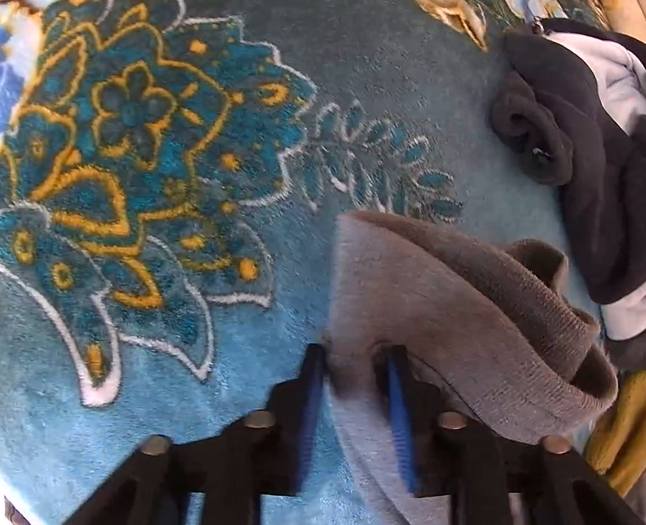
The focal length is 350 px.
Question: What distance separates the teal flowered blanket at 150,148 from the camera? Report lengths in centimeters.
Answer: 11.2

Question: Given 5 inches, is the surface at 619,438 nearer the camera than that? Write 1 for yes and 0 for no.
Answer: 0

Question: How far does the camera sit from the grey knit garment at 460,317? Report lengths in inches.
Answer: 4.1

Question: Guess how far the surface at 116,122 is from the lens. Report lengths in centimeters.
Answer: 10.6

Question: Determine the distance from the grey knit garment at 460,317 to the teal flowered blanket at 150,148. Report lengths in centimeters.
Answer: 12.4

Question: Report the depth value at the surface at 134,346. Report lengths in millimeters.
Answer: 109

